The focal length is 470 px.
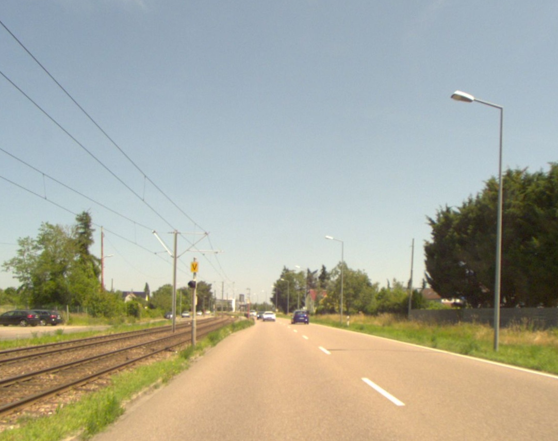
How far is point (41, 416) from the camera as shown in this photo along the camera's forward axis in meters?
6.86

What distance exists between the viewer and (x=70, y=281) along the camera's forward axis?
224 feet

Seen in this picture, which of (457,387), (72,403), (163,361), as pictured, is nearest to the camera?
(72,403)

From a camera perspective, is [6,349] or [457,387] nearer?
[457,387]

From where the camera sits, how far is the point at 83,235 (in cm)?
7498

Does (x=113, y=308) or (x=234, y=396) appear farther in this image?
(x=113, y=308)

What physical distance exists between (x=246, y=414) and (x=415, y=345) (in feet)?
49.0

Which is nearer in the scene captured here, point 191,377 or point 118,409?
point 118,409

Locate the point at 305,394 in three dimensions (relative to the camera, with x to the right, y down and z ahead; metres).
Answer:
(0.52, 3.41, 8.77)

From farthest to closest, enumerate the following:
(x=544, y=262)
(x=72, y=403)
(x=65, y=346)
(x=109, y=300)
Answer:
(x=109, y=300), (x=544, y=262), (x=65, y=346), (x=72, y=403)

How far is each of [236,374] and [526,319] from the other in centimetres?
2693

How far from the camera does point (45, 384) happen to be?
33.2 ft

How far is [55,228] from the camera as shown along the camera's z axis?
6994 centimetres

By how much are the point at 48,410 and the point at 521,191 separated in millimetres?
29199

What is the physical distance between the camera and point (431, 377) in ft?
35.3

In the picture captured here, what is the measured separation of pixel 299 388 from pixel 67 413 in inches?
181

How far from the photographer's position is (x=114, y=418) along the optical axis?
6308mm

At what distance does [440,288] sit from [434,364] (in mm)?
27736

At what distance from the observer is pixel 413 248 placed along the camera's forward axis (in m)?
57.6

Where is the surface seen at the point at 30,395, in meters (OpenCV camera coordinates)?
(-5.05, 3.52, 8.89)

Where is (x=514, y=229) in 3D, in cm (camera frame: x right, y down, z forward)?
(1408, 69, 2880)

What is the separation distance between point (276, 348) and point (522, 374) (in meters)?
10.6

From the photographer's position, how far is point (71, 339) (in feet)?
75.3
